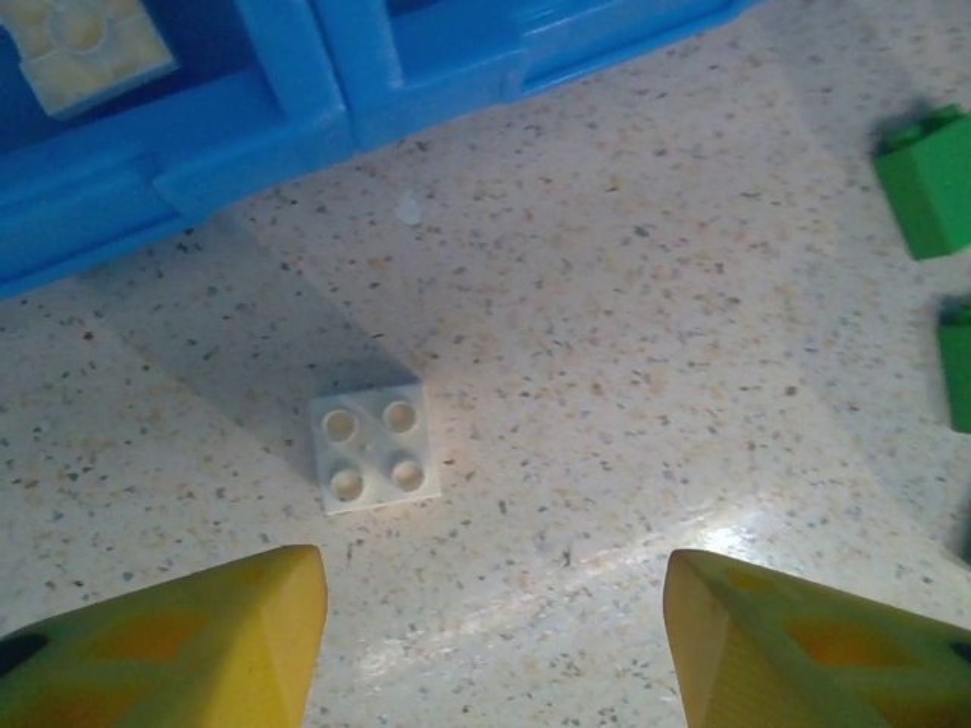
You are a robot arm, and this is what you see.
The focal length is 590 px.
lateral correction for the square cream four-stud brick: Left
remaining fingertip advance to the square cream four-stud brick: 2.5 inches
